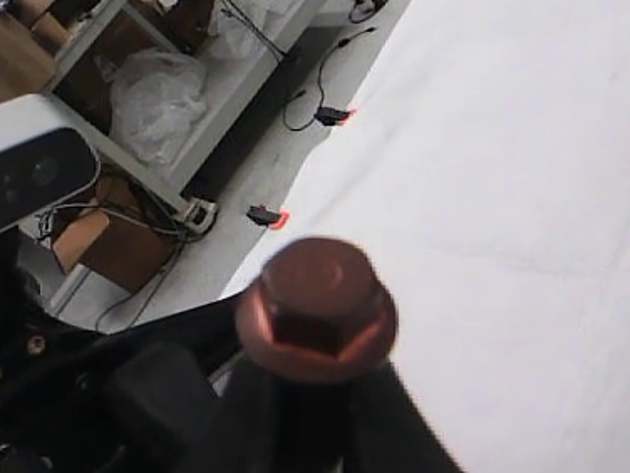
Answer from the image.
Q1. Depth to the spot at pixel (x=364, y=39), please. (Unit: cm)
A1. Approximately 270.3 cm

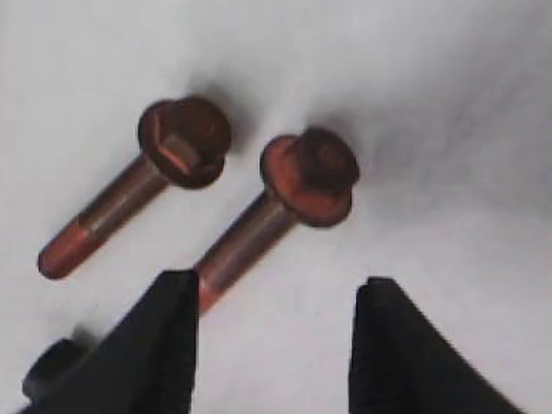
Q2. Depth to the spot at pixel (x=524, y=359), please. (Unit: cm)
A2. Approximately 15.1 cm

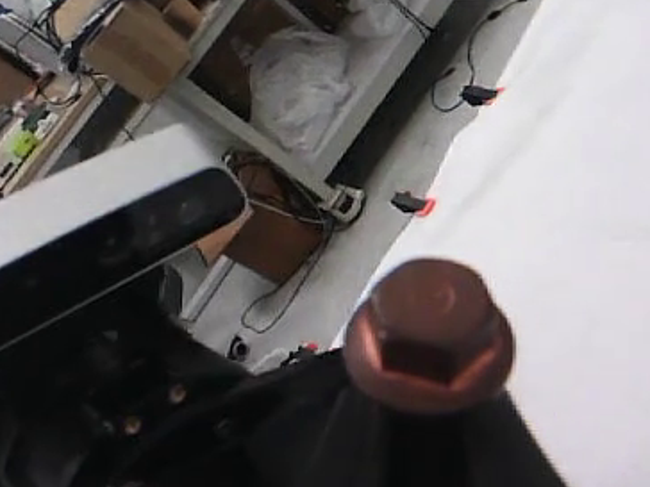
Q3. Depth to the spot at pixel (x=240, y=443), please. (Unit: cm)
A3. Approximately 19.5 cm

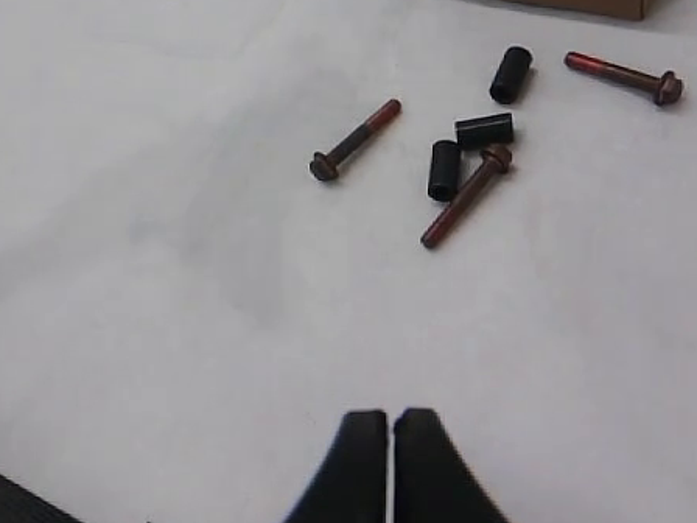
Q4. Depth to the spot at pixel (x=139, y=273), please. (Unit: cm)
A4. Approximately 49.0 cm

